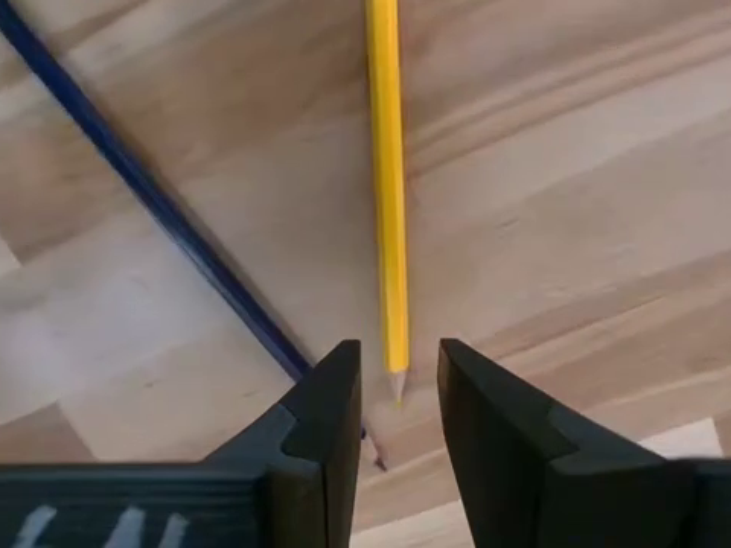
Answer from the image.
If the yellow pencil at (386,181) slid steadily leftward across the picture while the dark blue pencil at (151,206) stayed put, would their side-to-side gap shrink at first?
Yes.
If a robot mixed up left and right and fetched what it thought was the right one of the yellow pencil at (386,181) and the dark blue pencil at (151,206) in this image, which would it bring, the dark blue pencil at (151,206) or the yellow pencil at (386,181)?
The dark blue pencil.
